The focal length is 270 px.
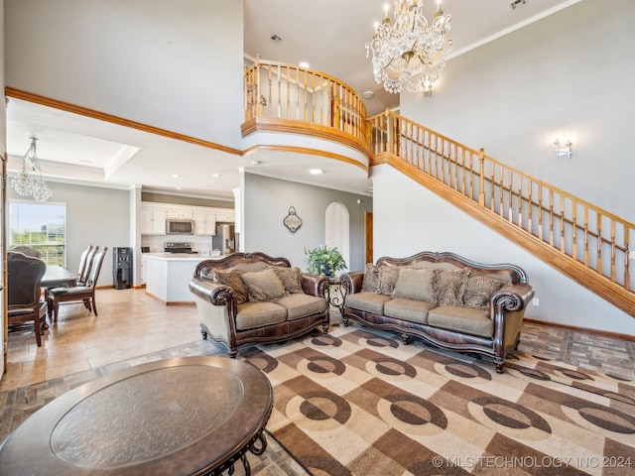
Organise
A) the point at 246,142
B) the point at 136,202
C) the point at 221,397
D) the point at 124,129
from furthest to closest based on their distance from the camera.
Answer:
the point at 136,202
the point at 246,142
the point at 124,129
the point at 221,397

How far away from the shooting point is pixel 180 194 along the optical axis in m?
7.87

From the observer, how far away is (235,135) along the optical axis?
421 cm

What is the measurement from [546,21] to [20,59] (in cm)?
744

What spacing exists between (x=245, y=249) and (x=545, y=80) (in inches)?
240

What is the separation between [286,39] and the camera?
18.0ft

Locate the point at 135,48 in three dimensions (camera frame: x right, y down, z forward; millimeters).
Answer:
(-2215, -2312, 3291)

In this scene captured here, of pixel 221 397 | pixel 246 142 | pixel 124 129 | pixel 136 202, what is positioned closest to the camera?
pixel 221 397

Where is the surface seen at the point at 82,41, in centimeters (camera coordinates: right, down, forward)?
(-254, -213, 293)

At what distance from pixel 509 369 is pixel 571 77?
4.91 meters

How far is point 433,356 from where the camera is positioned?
9.34ft

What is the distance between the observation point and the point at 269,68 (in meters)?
4.02

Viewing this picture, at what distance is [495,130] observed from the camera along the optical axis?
5.21 metres

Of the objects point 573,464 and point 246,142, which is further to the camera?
point 246,142

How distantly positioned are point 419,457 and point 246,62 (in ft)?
22.7

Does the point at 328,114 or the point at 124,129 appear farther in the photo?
the point at 328,114

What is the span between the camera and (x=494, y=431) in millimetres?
1725

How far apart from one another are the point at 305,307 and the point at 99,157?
542 centimetres

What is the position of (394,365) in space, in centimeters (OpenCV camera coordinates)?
(75, 124, 263)

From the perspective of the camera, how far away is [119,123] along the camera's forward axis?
10.4 ft

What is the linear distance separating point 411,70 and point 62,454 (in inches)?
164

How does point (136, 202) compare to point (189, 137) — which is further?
point (136, 202)

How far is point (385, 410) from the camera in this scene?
6.37 ft
